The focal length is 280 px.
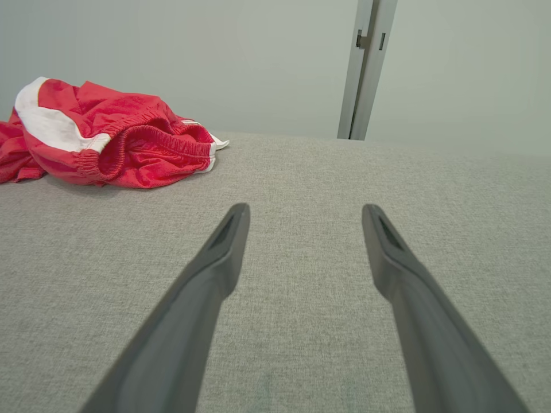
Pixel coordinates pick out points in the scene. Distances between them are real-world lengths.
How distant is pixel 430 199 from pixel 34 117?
428 mm

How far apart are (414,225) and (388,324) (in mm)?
111

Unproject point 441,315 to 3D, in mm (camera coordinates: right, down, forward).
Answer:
(38, 25, 62)

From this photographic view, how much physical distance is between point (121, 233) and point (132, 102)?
0.182m

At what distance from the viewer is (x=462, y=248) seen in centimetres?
23.6

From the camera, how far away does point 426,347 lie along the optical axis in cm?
5.9

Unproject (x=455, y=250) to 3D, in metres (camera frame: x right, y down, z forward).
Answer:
(0.158, 0.039, 0.234)

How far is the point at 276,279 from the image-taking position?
0.212m

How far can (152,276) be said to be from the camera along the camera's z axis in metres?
0.214

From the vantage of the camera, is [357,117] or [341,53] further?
[357,117]

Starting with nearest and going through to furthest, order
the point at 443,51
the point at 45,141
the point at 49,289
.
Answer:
the point at 49,289 → the point at 45,141 → the point at 443,51

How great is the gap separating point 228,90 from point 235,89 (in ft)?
0.055

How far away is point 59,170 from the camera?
0.280 metres

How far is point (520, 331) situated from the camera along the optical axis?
18.0cm

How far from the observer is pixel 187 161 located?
311 mm

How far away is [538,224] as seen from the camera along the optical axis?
0.264 m

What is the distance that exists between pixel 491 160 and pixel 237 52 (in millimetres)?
544

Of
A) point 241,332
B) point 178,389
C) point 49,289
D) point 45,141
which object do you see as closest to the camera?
point 178,389

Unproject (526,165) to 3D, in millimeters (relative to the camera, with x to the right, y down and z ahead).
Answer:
(380, -62, 386)

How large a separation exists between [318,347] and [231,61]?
2.076 ft

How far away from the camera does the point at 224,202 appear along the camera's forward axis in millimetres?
281

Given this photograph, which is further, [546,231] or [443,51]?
[443,51]

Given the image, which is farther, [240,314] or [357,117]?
[357,117]
